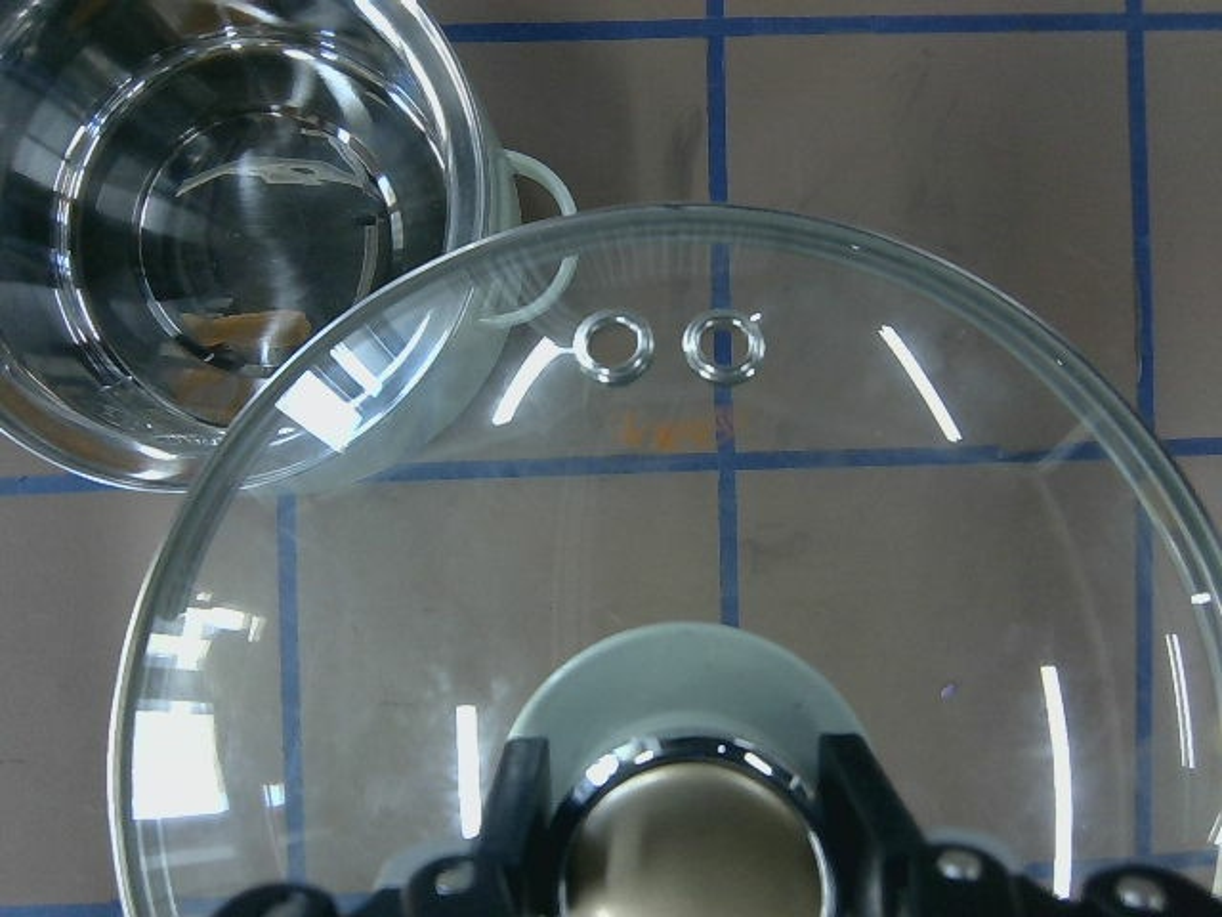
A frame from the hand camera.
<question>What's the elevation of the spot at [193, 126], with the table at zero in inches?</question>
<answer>~2.0 inches</answer>
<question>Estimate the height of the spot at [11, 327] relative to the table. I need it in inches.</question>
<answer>~4.2 inches</answer>
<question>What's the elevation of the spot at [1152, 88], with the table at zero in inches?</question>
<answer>~0.0 inches</answer>
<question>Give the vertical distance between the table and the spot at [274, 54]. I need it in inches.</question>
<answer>~2.7 inches</answer>
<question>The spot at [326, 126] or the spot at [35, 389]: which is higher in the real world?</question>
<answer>The spot at [35, 389]</answer>
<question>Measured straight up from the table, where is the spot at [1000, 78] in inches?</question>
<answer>~0.0 inches</answer>
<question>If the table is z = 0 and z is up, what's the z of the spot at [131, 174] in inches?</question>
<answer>~2.1 inches</answer>
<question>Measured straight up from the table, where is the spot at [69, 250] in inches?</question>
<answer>~2.6 inches</answer>
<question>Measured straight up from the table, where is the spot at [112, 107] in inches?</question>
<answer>~2.7 inches</answer>
